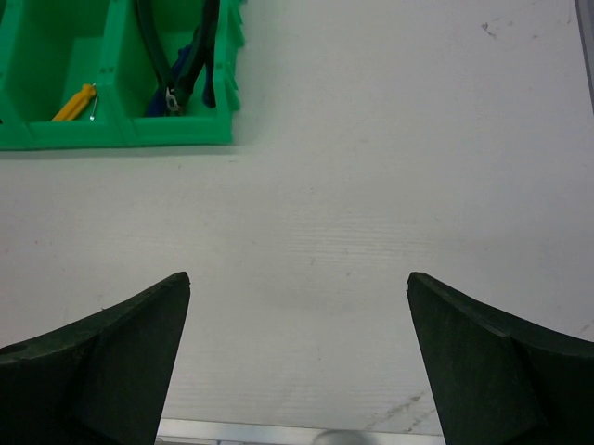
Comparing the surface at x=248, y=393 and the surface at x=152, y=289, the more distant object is the surface at x=248, y=393.
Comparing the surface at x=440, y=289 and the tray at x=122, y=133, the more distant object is the tray at x=122, y=133.
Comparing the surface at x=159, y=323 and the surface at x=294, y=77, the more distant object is the surface at x=294, y=77.
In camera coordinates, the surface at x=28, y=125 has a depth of 15 in.
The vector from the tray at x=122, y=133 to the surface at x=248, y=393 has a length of 12 in.
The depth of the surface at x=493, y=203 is 15 in.
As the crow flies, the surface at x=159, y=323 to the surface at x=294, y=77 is 15 in.
